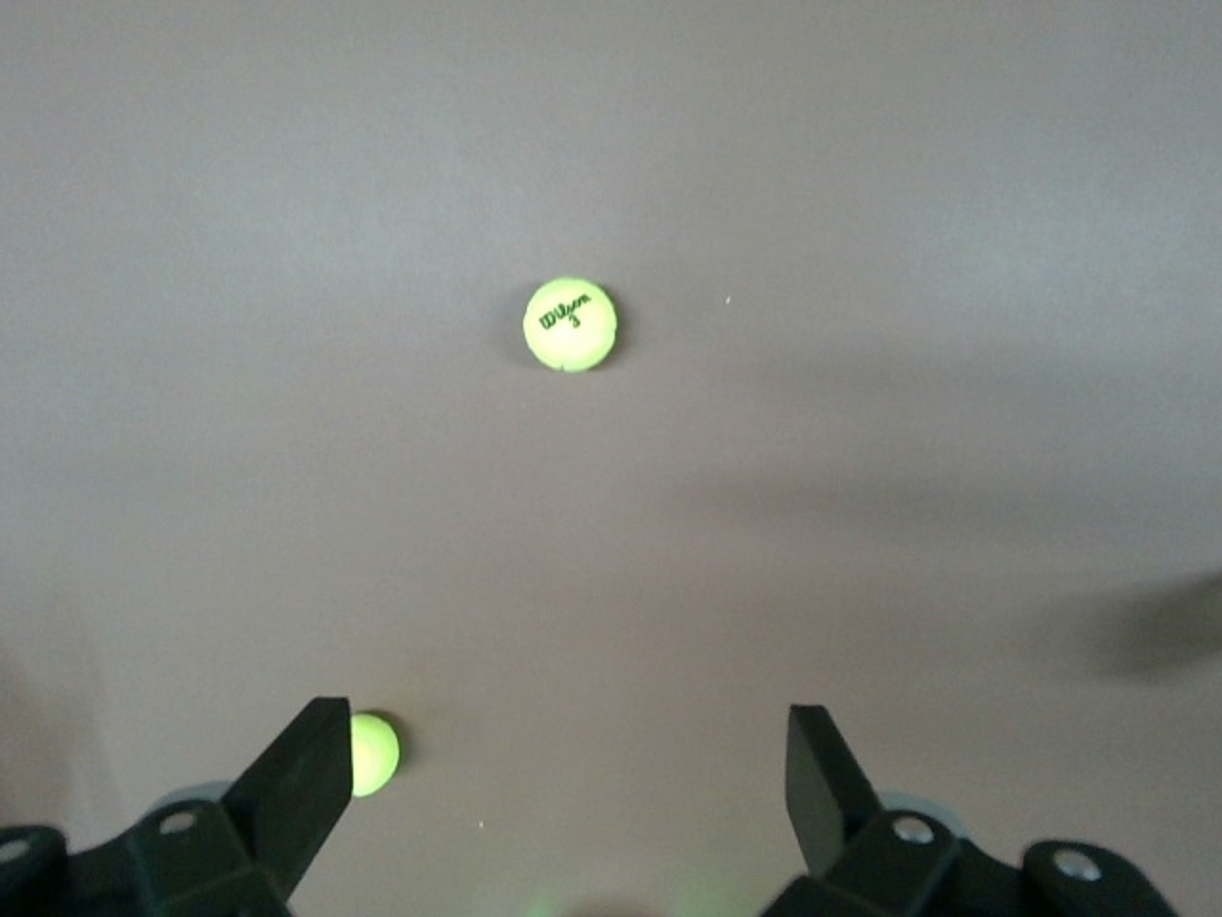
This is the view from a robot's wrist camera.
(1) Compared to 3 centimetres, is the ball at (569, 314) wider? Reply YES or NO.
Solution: YES
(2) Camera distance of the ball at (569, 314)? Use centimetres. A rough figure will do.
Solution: 53 centimetres
